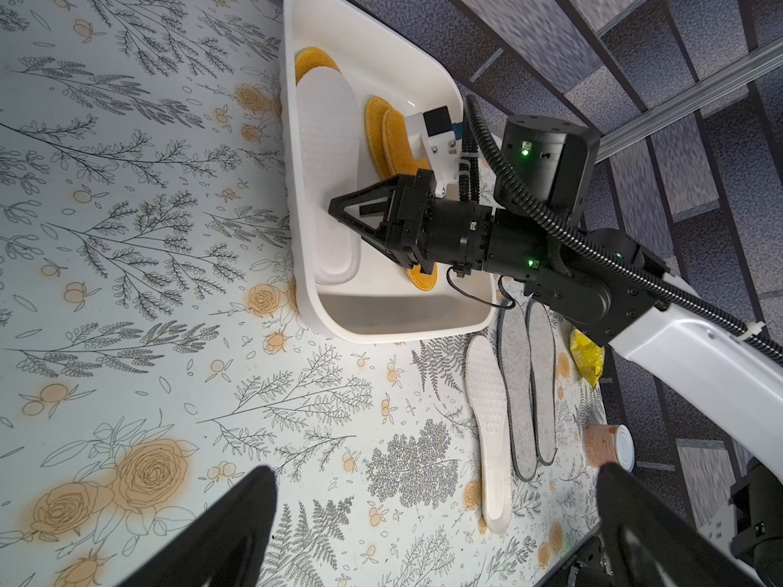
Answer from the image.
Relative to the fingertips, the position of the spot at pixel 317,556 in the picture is lower.
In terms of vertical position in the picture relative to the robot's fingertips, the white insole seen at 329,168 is further up.
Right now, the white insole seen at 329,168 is 13in from the gripper tips.
